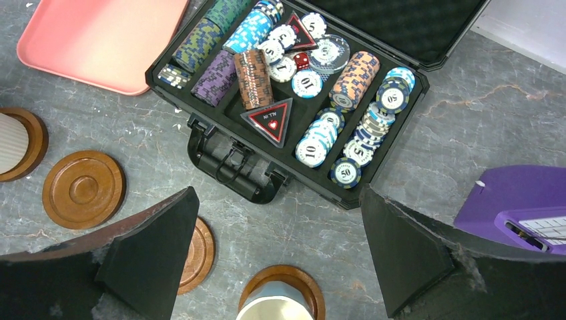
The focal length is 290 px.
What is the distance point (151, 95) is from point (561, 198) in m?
0.512

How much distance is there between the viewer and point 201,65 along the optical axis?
1.272 ft

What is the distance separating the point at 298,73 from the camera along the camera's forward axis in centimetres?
38.0

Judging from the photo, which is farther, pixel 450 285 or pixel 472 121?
pixel 472 121

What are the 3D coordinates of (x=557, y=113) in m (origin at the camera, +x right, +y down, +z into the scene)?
(0.415, -0.071, 0.431)

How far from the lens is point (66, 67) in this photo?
440 mm

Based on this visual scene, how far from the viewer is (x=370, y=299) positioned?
37.4cm

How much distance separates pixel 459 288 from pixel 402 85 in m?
0.342

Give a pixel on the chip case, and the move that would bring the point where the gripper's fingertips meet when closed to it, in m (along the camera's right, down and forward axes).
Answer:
[400, 27], offset (0.162, -0.197, 0.237)

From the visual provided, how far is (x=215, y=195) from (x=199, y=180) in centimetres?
3.1

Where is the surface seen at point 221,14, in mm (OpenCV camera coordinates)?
(-82, -198, 388)

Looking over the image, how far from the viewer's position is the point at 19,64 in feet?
1.456

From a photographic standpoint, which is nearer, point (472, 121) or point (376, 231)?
point (376, 231)

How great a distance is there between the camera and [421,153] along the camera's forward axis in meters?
0.416

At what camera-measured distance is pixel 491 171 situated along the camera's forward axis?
40.0 centimetres

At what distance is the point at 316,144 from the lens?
0.369 meters

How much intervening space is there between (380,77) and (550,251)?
0.931ft

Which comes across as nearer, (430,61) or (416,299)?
(416,299)
